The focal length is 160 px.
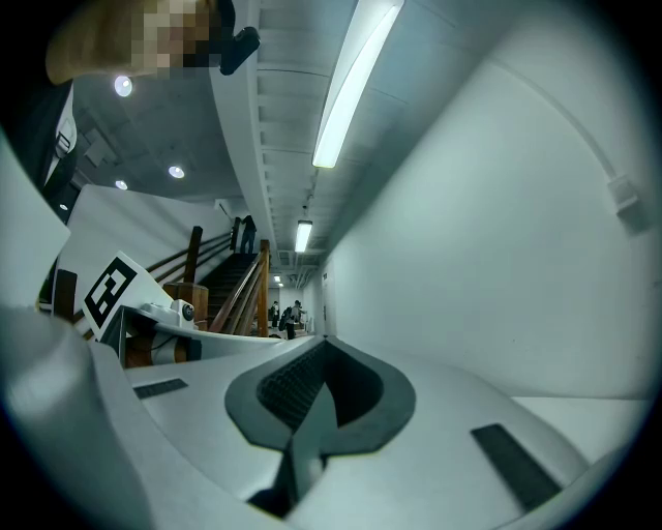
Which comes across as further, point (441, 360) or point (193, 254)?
point (193, 254)

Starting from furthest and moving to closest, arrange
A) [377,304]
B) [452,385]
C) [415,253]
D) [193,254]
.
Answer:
[193,254] → [377,304] → [415,253] → [452,385]

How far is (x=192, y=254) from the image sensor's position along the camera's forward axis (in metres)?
2.267

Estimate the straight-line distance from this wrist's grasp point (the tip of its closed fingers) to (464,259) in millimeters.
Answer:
846

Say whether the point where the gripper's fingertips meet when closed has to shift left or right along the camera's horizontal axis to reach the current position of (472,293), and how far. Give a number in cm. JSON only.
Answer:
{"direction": "right", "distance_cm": 67.1}

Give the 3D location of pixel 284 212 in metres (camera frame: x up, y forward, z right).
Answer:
(0.744, 2.338, -0.735)

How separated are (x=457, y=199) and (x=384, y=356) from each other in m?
1.348

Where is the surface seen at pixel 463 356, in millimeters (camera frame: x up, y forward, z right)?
(-484, 565, 662)

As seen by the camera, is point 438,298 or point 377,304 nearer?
point 438,298

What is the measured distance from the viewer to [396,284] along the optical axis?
1.175 metres

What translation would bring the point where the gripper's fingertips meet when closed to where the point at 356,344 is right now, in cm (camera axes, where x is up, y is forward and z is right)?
(-103.3, 174.7, 32.5)

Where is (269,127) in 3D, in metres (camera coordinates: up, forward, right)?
(1.117, 1.030, -0.526)

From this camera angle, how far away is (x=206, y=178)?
322.4 centimetres

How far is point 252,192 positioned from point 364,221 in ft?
4.226

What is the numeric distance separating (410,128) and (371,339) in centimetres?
193.1

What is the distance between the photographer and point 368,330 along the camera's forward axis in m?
1.576

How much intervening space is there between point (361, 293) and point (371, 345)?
1.909 feet

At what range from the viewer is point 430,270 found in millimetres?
853

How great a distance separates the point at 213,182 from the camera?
343.2 cm

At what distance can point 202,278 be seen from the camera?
2.572m

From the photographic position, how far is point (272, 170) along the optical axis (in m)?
1.503

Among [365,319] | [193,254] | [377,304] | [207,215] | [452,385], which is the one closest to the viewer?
[452,385]

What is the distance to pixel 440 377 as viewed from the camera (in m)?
0.669

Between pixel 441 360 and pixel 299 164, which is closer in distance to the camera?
pixel 441 360

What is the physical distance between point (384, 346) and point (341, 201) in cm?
191.1

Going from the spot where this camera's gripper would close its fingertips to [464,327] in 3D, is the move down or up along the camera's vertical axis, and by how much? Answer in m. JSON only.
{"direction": "down", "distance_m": 0.282}

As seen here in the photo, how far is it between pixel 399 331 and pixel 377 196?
125.3cm
